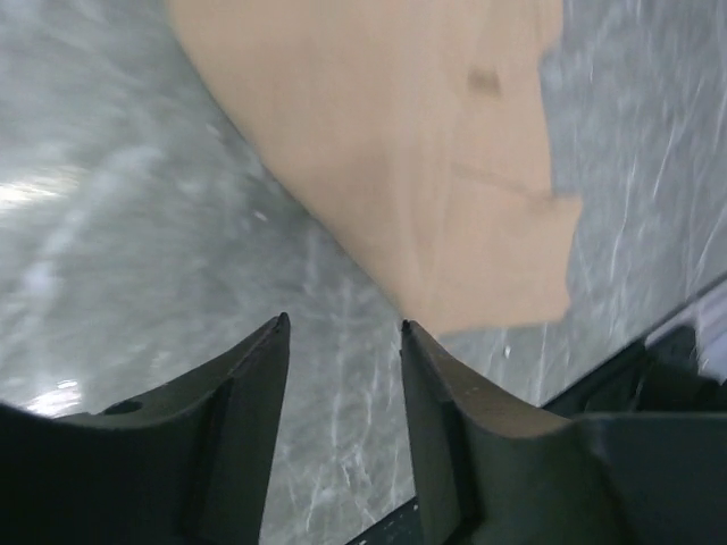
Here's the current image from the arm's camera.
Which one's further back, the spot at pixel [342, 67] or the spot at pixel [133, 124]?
The spot at pixel [342, 67] is the more distant one.

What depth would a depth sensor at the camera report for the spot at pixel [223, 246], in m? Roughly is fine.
Depth: 0.27 meters.

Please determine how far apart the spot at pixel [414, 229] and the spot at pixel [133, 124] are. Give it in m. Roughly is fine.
Around 0.19 meters, point to point.

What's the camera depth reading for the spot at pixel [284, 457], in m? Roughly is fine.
I'd estimate 0.31 meters.

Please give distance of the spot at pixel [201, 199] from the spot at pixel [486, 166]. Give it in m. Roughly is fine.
Roughly 0.22 meters.

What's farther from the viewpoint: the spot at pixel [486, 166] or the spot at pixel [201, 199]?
It would be the spot at pixel [486, 166].

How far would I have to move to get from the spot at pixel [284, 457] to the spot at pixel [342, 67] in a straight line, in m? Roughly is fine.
That's roughly 0.27 meters.

